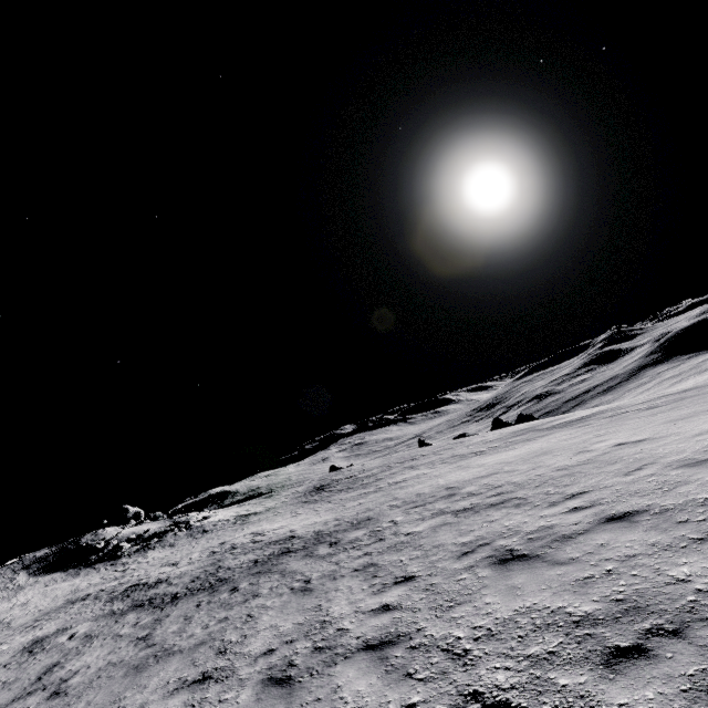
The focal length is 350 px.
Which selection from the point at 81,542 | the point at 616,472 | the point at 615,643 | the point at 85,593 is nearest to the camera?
the point at 615,643

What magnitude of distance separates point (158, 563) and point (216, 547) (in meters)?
6.16

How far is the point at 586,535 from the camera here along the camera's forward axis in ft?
18.3

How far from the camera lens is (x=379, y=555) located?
30.8ft

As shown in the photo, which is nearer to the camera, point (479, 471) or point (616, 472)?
point (616, 472)

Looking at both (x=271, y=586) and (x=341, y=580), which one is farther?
(x=271, y=586)

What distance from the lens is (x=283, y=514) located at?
1170 inches

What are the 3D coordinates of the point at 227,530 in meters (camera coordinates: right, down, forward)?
(-12.05, 16.79, 33.69)

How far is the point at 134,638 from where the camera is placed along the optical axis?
1116cm

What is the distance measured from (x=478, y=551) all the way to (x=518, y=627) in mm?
2876

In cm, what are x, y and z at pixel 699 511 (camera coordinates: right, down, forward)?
(473, 216, 484)

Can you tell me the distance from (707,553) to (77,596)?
3485 cm

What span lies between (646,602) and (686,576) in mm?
553

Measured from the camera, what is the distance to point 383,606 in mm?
6266

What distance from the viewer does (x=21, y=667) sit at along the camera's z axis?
41.0ft

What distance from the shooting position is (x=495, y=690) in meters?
3.38

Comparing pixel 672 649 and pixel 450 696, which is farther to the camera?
pixel 450 696

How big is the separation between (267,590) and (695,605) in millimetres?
10445

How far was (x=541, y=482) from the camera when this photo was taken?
9922 millimetres

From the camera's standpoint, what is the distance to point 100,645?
38.8ft

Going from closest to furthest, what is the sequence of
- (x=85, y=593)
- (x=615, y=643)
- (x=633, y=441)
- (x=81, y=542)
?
(x=615, y=643) < (x=633, y=441) < (x=85, y=593) < (x=81, y=542)

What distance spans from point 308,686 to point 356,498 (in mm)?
18953

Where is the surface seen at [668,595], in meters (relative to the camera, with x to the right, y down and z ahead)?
(3.21, 2.46, 3.61)
